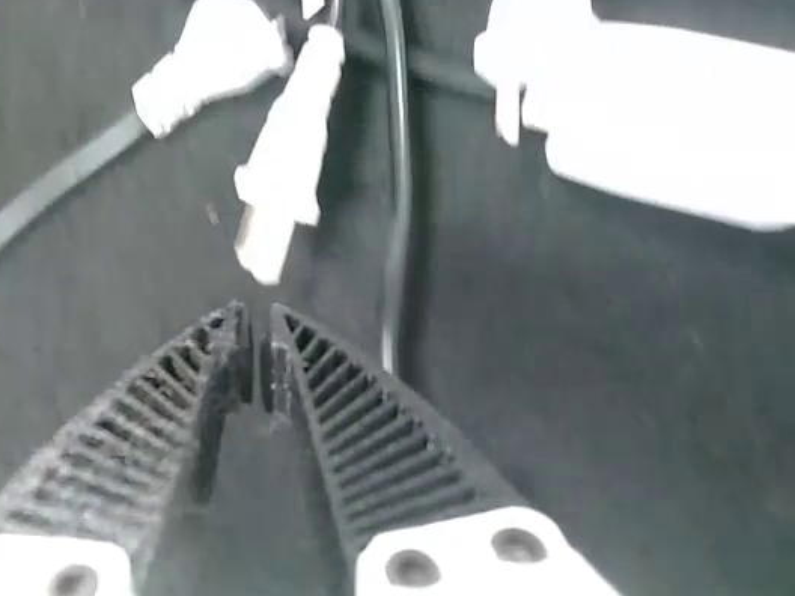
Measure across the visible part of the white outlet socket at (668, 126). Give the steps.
True size ≈ 3.5 cm
Edge pixels: (651, 205), (689, 32)
Size in the image = √((689 - 651)² + (205 - 32)²) = 177 px
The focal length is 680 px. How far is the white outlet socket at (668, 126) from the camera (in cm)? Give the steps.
Depth = focal length · true size / size in the image = 680 · 3.5 / 177 = 13.4 cm
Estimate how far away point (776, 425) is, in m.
0.143
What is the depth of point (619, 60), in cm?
13.7
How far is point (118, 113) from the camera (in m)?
0.178
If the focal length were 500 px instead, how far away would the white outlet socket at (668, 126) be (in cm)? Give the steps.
Depth = focal length · true size / size in the image = 500 · 3.5 / 177 = 9.9 cm
